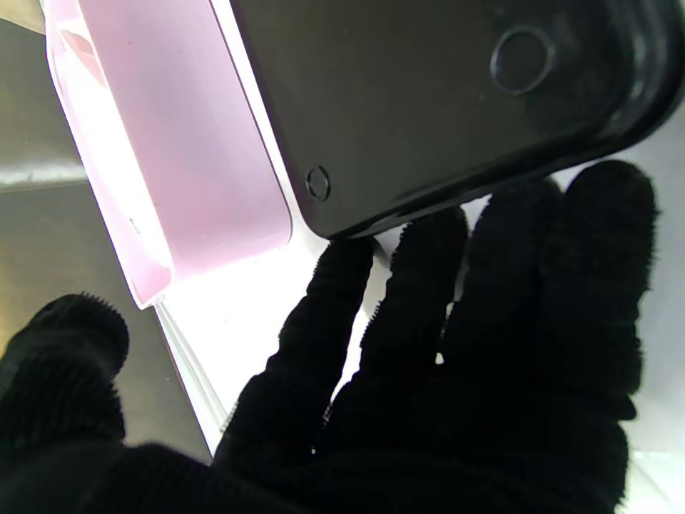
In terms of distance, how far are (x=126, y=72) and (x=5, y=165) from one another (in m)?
0.41

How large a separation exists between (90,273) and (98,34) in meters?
0.38

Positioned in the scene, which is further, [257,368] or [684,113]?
[257,368]

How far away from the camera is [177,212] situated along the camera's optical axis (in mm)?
160

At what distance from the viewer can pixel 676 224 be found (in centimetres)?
8.1

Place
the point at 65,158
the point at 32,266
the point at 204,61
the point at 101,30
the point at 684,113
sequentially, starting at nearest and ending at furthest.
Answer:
the point at 684,113, the point at 101,30, the point at 204,61, the point at 32,266, the point at 65,158

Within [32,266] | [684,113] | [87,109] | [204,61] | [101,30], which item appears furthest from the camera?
[32,266]

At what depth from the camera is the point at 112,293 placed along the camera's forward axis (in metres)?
0.47

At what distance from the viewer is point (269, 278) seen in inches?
8.74

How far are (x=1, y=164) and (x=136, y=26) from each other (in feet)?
1.34

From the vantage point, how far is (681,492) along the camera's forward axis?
0.09 m

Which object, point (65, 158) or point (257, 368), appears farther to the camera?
point (65, 158)

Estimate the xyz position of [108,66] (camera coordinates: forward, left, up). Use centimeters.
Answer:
(15.6, 9.4, 7.7)

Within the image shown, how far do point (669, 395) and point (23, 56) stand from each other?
69.8cm

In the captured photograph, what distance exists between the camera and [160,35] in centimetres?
17.4

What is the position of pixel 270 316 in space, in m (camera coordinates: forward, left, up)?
(0.234, 0.043, -0.036)

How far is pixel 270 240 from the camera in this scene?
0.609 feet

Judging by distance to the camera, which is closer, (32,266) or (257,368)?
(257,368)

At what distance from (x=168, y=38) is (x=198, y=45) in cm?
1.4

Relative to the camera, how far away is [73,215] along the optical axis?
471 millimetres

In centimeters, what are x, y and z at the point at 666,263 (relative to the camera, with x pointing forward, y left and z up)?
(8.3, -7.0, -0.1)

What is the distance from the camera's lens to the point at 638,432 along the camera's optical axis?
96 millimetres
